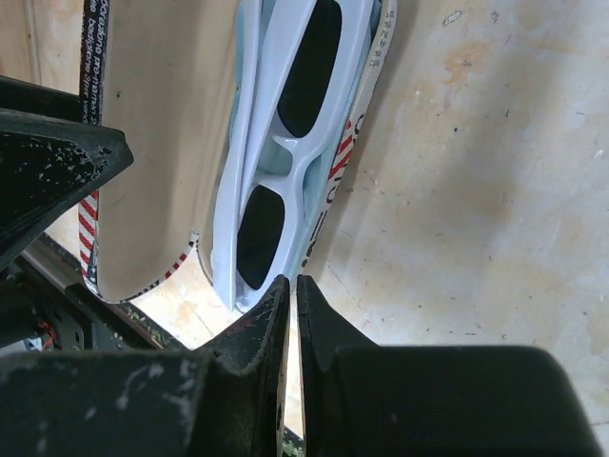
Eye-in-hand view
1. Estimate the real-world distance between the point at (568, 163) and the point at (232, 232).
The distance of the point at (568, 163) from the point at (232, 232) is about 0.121 m.
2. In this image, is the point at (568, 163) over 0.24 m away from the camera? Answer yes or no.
No
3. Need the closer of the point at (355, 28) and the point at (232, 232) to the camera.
From the camera's viewpoint, the closer of the point at (355, 28) and the point at (232, 232) is the point at (355, 28).
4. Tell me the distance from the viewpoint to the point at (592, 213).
The z-distance from the camera to the point at (592, 213) is 0.116 m.
